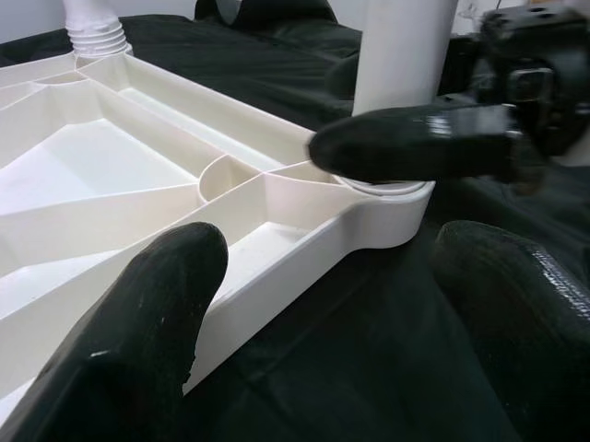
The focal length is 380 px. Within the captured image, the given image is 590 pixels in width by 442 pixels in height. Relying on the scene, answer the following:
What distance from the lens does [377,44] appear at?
0.501 ft

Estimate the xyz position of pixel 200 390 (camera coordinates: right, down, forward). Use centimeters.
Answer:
(-3.8, 6.6, 14.5)

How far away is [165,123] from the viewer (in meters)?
0.24

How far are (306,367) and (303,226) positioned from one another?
0.07 meters

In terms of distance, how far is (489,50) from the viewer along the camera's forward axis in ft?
0.45

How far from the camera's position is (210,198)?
192 mm

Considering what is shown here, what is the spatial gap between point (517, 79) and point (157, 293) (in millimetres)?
135

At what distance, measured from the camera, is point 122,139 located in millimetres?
277

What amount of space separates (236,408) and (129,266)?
94mm

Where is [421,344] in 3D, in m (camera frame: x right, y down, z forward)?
(0.055, 0.054, 0.166)

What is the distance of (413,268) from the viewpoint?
195 millimetres

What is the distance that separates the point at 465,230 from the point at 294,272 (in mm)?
80

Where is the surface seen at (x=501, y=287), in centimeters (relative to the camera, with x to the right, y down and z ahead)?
(3.9, 1.2, 7.1)

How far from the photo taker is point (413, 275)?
192mm

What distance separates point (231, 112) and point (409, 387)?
0.20 m

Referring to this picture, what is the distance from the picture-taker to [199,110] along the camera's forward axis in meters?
0.28

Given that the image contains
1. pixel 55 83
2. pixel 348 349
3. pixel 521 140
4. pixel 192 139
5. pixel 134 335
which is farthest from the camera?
pixel 55 83

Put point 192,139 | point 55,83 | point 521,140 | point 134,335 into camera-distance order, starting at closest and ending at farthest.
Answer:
point 134,335 → point 521,140 → point 192,139 → point 55,83

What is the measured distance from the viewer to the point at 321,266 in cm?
17.1

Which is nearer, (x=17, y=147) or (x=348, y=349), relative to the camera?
(x=348, y=349)

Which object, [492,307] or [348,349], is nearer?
[492,307]

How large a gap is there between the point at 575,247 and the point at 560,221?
21 mm

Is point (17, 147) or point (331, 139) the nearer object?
point (331, 139)
